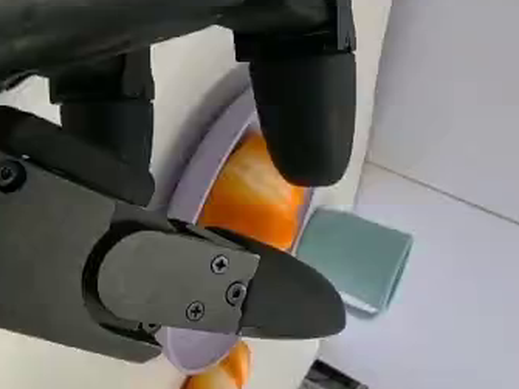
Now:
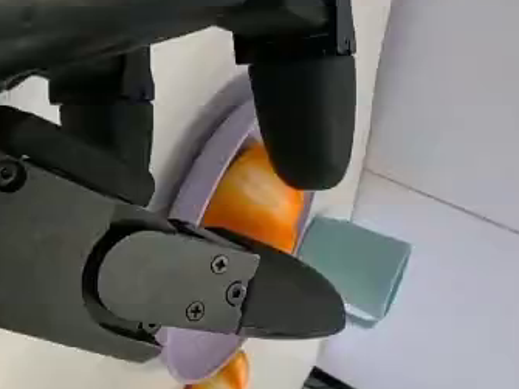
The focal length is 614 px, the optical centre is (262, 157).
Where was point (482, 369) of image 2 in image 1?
[484, 362]
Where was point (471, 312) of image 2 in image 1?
[473, 304]
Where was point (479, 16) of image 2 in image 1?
[482, 7]
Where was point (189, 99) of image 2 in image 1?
[188, 91]
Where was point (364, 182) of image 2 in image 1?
[366, 173]
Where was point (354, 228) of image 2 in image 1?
[355, 219]
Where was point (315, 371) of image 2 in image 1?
[316, 363]
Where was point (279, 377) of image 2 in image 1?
[281, 369]
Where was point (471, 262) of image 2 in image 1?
[473, 255]
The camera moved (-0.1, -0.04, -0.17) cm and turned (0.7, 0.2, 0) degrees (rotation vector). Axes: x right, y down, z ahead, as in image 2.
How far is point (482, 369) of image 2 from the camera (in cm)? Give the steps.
Same point in image 1: (484, 362)
Lens distortion: small
Without the rotation = (484, 362) rotated by (-0.7, -0.2, 0) degrees = (482, 370)
Disparity in y = 370 - 369 = 1 px, too small to triangulate
Depth: about 75.0 cm
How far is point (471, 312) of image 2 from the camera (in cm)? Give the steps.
Same point in image 1: (473, 304)
Lens distortion: small
Without the rotation = (473, 304) rotated by (-0.7, -0.2, 0) degrees = (471, 312)
Disparity in x = 471 - 471 = 0 px, too small to triangulate
Depth: about 72.2 cm
